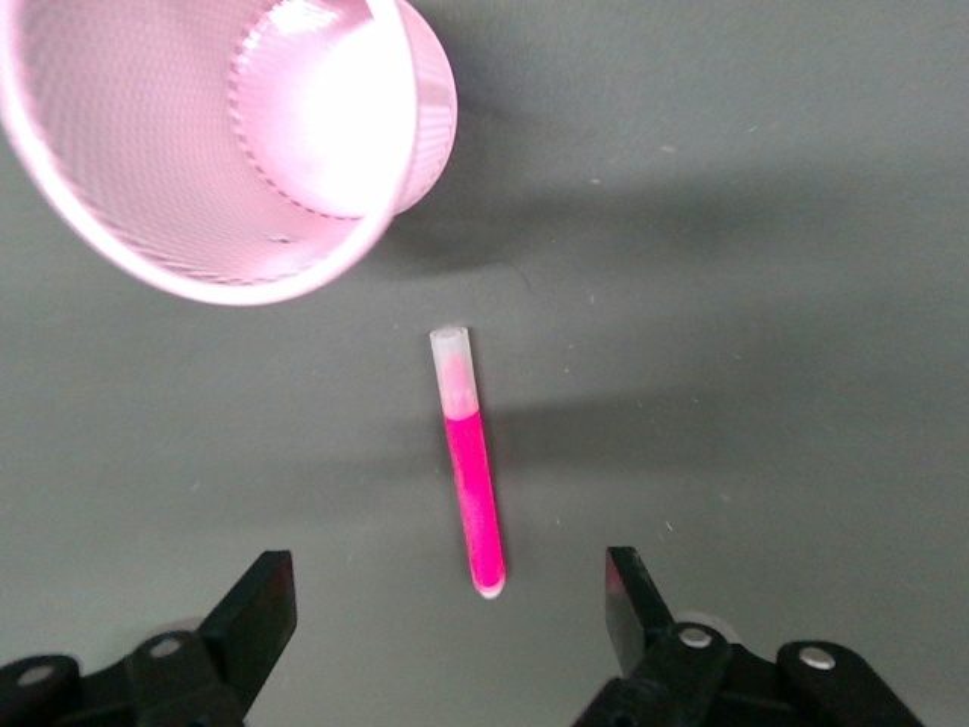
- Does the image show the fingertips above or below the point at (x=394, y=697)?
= above
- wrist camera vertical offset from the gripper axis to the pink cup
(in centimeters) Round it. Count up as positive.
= 14
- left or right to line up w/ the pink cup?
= left
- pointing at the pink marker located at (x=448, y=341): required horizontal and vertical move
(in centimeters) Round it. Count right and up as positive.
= (-1, 7)
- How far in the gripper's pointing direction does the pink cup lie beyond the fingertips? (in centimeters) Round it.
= 6
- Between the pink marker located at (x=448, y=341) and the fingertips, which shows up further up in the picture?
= the pink marker located at (x=448, y=341)
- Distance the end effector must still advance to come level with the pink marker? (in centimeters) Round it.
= 8
